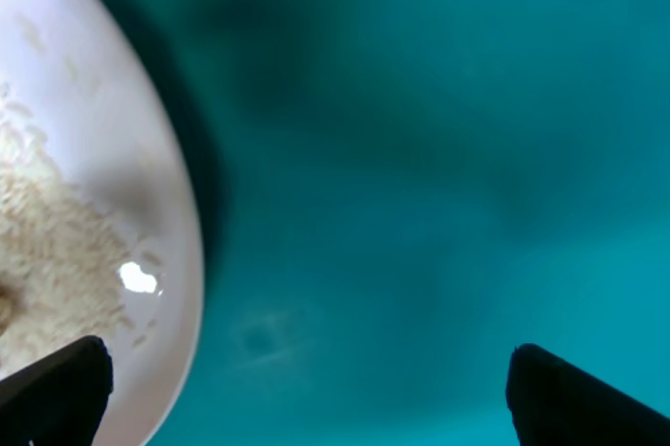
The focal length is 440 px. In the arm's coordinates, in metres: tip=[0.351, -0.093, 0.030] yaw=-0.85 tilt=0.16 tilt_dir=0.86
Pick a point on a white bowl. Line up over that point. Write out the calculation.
White bowl: at (19, 10)
Spot straight below the gripper: (309, 286)
Gap right in the picture ≈ -0.069 m
Gap up in the picture ≈ 0.074 m
Picture right, in the arm's axes = (cos(yaw), sin(yaw)) = (cos(-0.85), sin(-0.85)) = (0.660, -0.751)
Picture up, in the arm's axes = (-sin(yaw), cos(yaw)) = (0.751, 0.660)
Move = gap right × picture right + gap up × picture up = -0.069 × (0.660, -0.751) + 0.074 × (0.751, 0.660) = (0.010, 0.101) m
New position = tip + move = (0.351, -0.093) + (0.010, 0.101) = (0.361, 0.008) m
Distance to move = √(0.010² + 0.101²) = 0.101 m
Already lined up (within 0.02 m)? 0.101 ≥ 0.02, so no
